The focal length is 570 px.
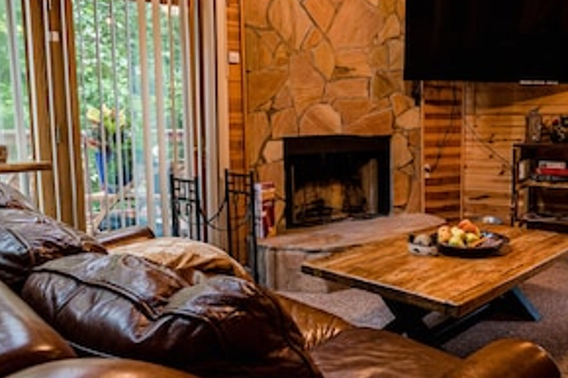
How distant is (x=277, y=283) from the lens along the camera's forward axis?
4142 millimetres

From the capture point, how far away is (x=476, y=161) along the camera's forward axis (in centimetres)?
526

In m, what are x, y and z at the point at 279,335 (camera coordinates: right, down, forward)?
(0.00, 0.25, 1.01)

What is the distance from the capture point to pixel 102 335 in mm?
1055

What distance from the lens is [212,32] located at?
13.9 feet

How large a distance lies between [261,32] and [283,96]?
51 centimetres

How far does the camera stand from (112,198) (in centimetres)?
408

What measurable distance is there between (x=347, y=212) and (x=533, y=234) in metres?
2.05

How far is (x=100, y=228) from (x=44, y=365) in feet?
11.1

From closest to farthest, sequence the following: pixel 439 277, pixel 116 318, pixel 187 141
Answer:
pixel 116 318
pixel 439 277
pixel 187 141

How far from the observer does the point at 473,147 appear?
17.3 feet

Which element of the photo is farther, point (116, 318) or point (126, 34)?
point (126, 34)

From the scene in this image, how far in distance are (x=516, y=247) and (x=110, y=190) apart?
262 centimetres

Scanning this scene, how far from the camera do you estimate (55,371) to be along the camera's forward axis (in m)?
0.76

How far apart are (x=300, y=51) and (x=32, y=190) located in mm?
2064

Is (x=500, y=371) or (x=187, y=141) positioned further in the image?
(x=187, y=141)

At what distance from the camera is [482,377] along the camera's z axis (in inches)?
45.1

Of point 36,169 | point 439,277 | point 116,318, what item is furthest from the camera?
point 36,169

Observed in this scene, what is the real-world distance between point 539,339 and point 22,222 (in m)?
2.45

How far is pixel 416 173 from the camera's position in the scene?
5108 mm

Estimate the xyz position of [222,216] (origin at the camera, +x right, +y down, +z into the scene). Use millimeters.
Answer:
(-413, 198, 4472)

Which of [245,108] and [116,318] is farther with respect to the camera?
[245,108]

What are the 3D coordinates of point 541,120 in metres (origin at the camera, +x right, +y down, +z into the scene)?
(2.24, -0.60, 4.61)
